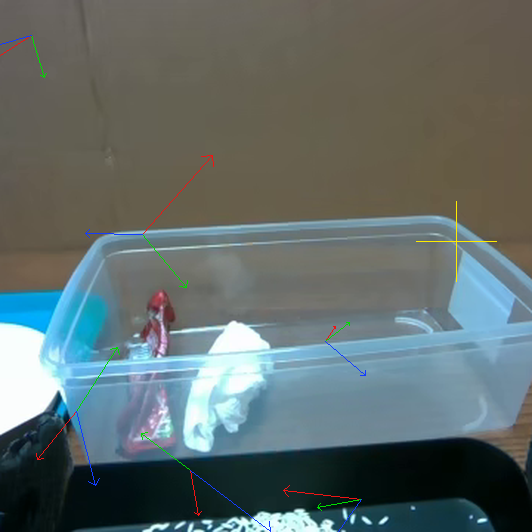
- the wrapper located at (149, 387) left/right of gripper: left
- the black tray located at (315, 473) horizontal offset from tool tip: right by 1 cm
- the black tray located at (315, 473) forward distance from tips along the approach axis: 13 cm
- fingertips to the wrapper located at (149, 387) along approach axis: 14 cm
